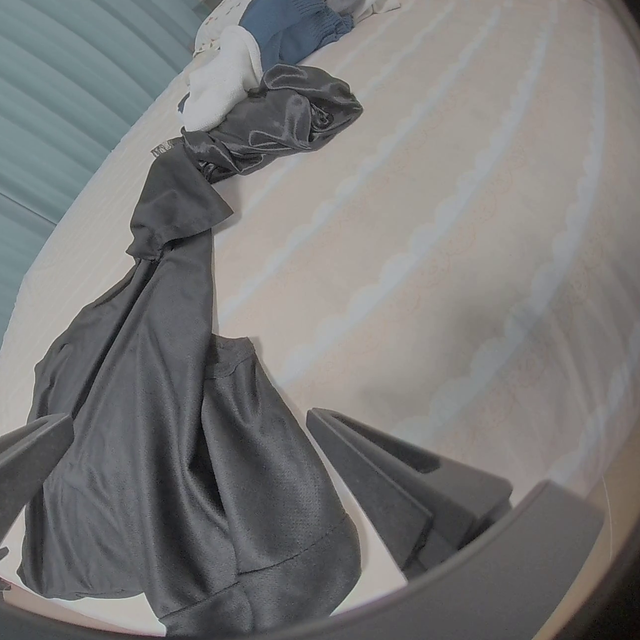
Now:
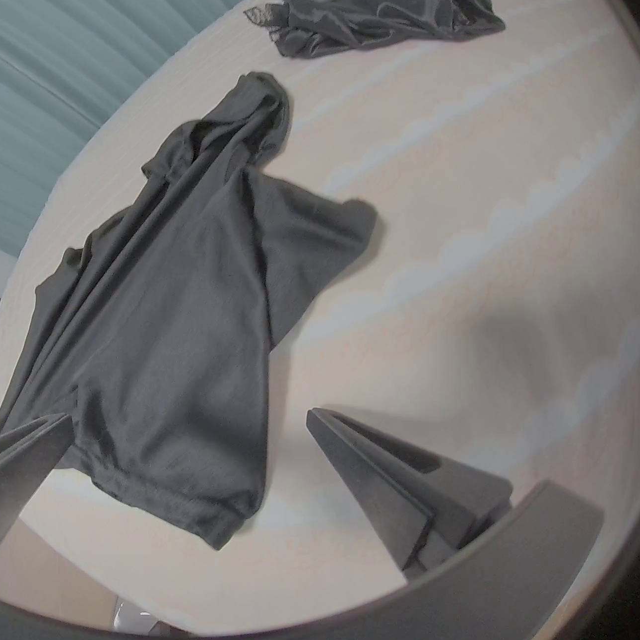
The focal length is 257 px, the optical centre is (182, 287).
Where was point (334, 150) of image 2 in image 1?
[221, 287]
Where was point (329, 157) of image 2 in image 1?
[218, 294]
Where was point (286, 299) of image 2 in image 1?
[195, 408]
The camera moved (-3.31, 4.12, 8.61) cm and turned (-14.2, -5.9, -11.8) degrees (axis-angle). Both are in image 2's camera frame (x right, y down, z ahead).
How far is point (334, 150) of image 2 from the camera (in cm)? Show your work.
Match in image 1: (221, 287)
Lens distortion: too large to triangulate
Depth ≈ 13.8 cm
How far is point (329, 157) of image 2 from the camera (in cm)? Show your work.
Match in image 1: (218, 294)
Lens distortion: too large to triangulate
Depth ≈ 13.9 cm
